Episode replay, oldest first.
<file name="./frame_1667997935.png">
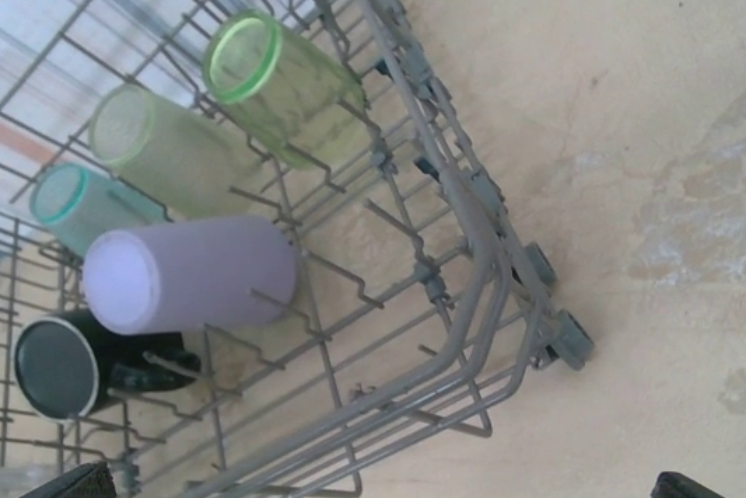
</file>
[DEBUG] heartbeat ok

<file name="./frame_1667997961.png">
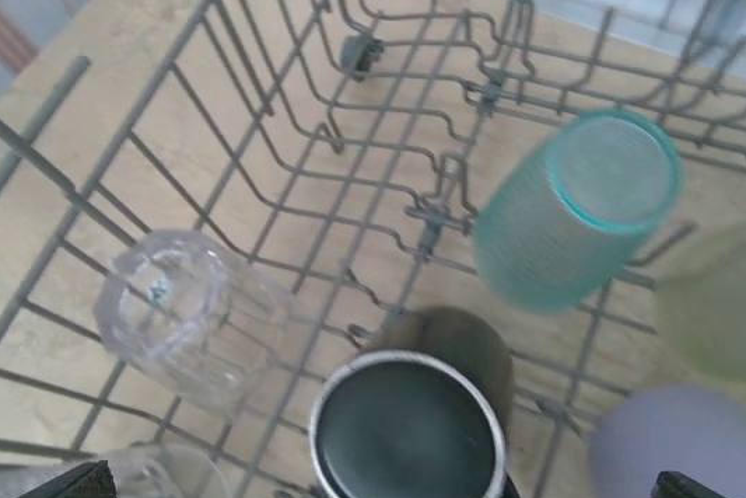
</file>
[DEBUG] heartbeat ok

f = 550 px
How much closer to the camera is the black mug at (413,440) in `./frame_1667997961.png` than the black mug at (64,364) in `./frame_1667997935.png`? 17.4 centimetres
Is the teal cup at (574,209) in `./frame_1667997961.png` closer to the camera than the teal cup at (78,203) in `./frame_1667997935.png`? yes
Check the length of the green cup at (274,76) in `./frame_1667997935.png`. around 12.7 centimetres
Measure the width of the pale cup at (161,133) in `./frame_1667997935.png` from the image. around 6.9 centimetres
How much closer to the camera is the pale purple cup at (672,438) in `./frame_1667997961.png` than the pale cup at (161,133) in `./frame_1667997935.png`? 15.4 centimetres
